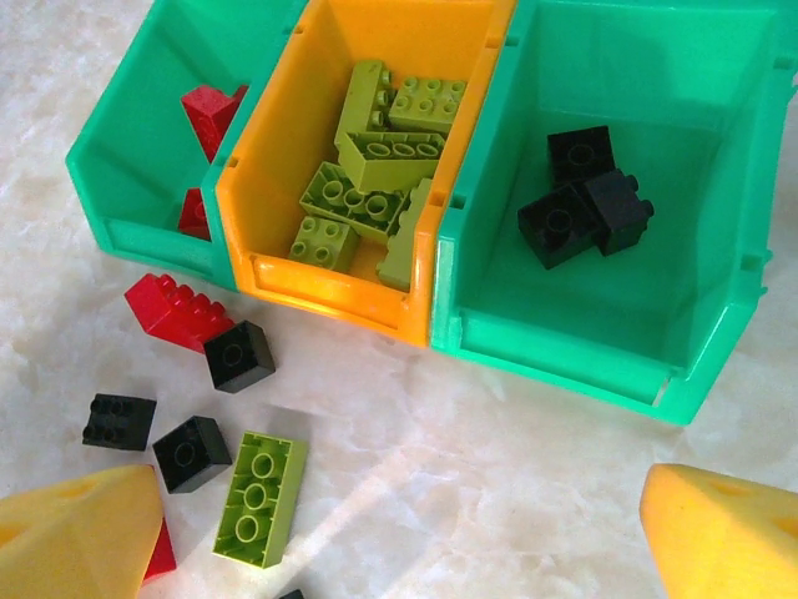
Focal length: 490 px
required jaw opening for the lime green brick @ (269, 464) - 1.4 inches.
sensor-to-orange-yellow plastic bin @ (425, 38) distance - 11.1 inches.
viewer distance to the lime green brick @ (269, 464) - 10.7 inches.
